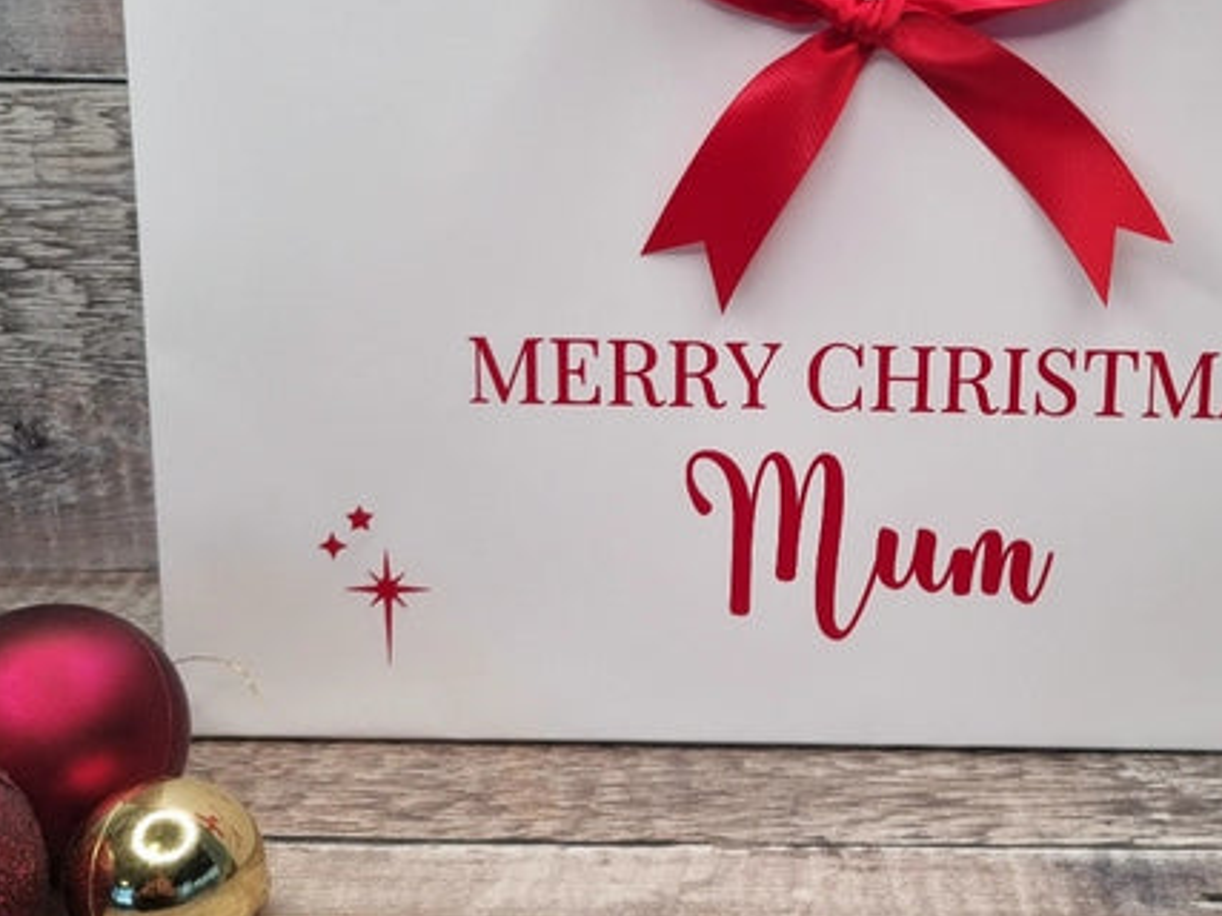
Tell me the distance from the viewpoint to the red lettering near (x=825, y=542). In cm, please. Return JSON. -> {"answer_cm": 73.5}
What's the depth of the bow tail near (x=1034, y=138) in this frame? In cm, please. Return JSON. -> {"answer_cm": 70.5}
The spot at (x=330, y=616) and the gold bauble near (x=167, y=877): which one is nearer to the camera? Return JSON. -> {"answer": "gold bauble near (x=167, y=877)"}
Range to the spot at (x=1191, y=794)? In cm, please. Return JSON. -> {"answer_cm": 73.1}
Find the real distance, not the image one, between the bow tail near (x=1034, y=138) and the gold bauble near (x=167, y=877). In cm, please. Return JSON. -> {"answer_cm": 29.5}
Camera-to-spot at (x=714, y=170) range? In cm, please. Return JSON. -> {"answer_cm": 70.2}
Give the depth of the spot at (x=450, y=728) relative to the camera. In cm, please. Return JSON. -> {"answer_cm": 74.8}
